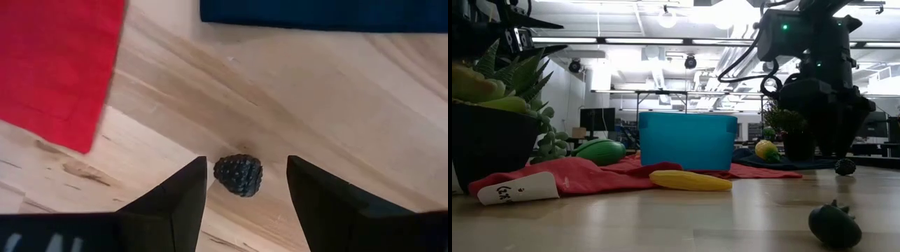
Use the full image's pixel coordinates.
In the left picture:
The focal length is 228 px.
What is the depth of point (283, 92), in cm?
12.0
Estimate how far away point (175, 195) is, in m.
0.067
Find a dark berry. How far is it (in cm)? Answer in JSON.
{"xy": [238, 173], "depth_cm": 12.2}
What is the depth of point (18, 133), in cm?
13.3
